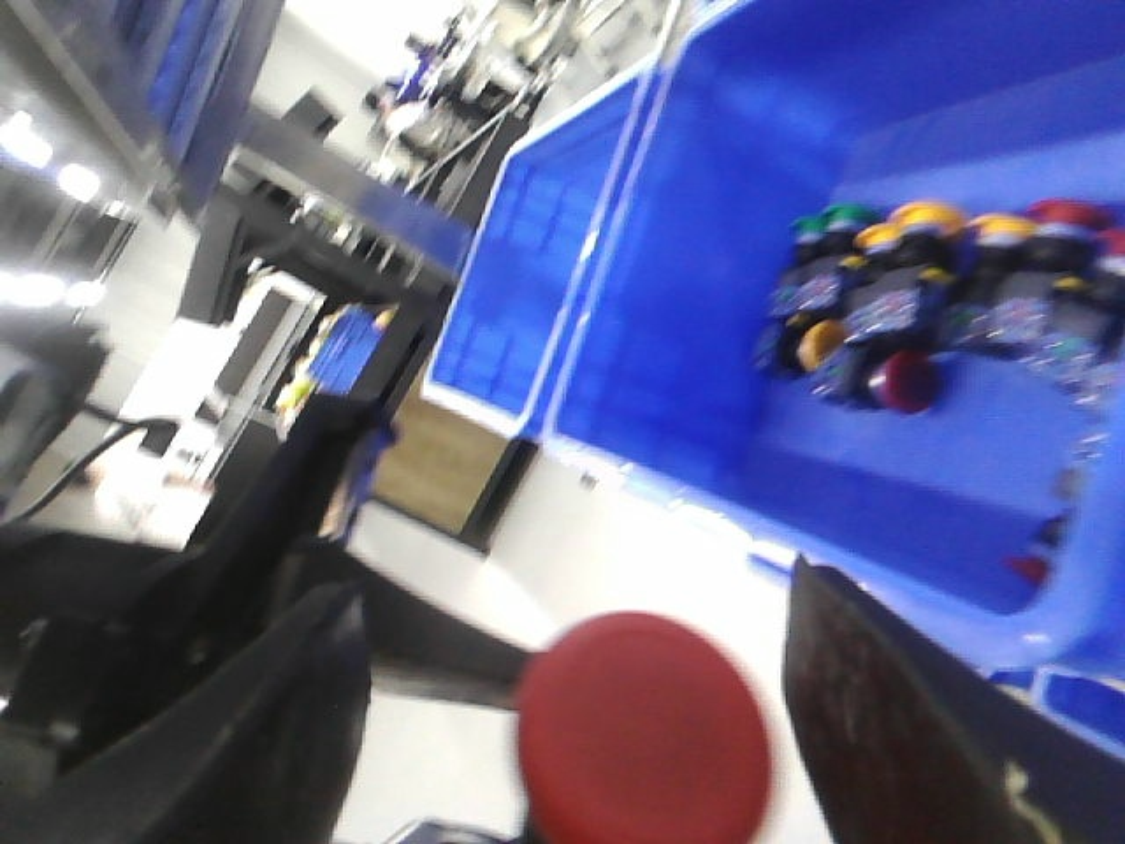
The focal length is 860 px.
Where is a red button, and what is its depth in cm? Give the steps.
Pixel: (642, 730)
Opposite edges: (519, 728), (763, 728)
Size in pixels = 763 - 519 = 244 px
Physical size: about 3.7 cm
Distance from the camera = focal length * physical size / size in pixels = 860 * 3.7 / 244 = 13.0 cm
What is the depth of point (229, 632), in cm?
18.6
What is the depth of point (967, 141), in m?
0.567
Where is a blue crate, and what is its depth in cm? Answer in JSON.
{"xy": [802, 104], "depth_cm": 65.9}
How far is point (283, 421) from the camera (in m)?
0.195
